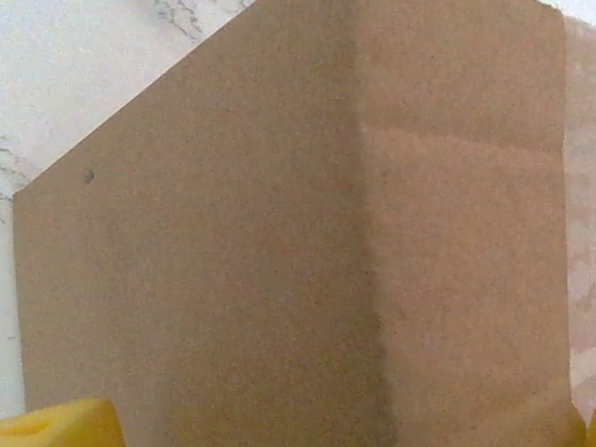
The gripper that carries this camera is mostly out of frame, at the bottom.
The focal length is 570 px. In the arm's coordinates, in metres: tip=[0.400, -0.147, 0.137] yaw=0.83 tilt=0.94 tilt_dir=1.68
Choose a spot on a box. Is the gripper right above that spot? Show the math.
Box: at (342, 265)
Where the gripper would land: (350, 432)
Offset right in the picture ≈ -0.018 m
Offset up in the picture ≈ 0.026 m
Picture right, in the arm's axes = (cos(yaw), sin(yaw)) = (cos(0.83), sin(0.83)) = (0.675, 0.738)
Picture up, in the arm's axes = (-sin(yaw), cos(yaw)) = (-0.738, 0.675)
Move = offset right × picture right + offset up × picture up = -0.018 × (0.675, 0.738) + 0.026 × (-0.738, 0.675) = (-0.031, 0.004) m
New position = tip + move = (0.400, -0.147) + (-0.031, 0.004) = (0.369, -0.143) m
Distance to move = √((-0.031)² + 0.004²) = 0.031 m
Lined up (within 0.02 m)? 0.031 ≥ 0.02, so no
